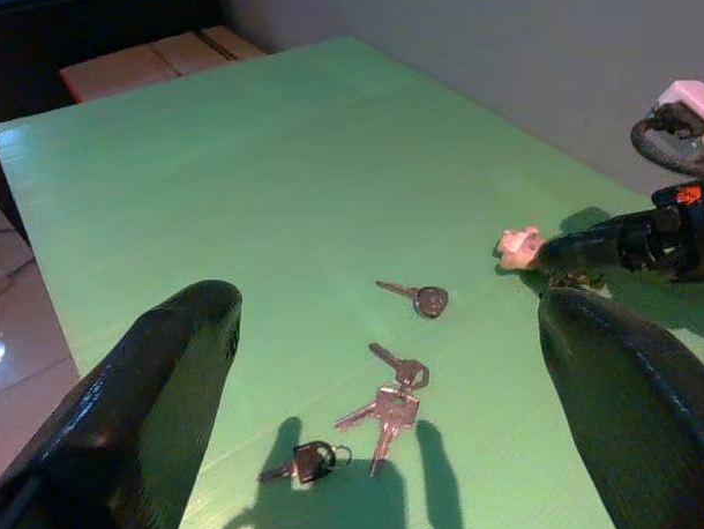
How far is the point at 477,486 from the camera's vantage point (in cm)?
25.9

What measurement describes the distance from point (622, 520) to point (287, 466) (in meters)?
0.217

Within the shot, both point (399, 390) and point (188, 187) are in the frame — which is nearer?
point (399, 390)

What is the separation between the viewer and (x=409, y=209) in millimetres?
413

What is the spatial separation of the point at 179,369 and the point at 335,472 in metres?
0.218

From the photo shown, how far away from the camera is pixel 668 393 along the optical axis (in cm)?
6.3

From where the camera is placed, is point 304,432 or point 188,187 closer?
point 304,432

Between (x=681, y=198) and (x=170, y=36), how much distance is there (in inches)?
35.58

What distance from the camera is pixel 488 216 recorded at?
0.411 metres

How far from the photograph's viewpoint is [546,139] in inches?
19.13

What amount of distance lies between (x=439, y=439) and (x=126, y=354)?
0.796ft

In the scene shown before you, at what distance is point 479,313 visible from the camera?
33.9cm

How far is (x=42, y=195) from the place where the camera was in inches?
16.05

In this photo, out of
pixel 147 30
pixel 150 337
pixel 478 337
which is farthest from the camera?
pixel 147 30

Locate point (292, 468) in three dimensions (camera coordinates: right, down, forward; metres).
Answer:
(-0.033, 0.115, 0.261)

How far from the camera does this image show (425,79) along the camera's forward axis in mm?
578

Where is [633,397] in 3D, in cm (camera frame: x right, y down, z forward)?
(4.2, 2.0, 6.9)

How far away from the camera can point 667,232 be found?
0.259 m

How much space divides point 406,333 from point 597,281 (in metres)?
0.157

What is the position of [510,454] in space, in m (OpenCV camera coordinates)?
(0.093, 0.112, 0.271)

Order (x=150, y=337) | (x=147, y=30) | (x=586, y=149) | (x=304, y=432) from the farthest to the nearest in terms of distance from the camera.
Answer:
(x=147, y=30), (x=586, y=149), (x=304, y=432), (x=150, y=337)

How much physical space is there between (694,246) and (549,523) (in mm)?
168

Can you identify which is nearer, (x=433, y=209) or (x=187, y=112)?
(x=433, y=209)
